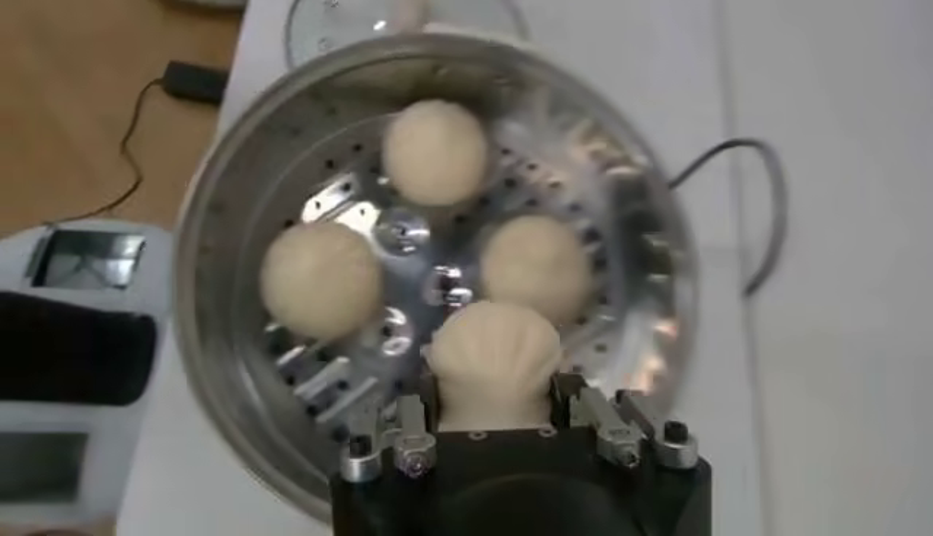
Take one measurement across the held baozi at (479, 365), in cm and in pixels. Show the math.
Real span ≈ 6.3 cm
Endpoints: (429, 365), (559, 365)
Apparent span = 559 − 429 = 130 px
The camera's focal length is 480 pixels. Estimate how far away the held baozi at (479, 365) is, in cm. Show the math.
Depth = focal length × real span / apparent span = 480 × 6.3 / 130 = 23.3 cm
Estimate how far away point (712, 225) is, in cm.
57.5
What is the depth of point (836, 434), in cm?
48.5
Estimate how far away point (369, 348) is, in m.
0.30
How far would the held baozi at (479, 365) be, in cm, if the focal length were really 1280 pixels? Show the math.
Depth = focal length × real span / apparent span = 1280 × 6.3 / 130 = 62.0 cm
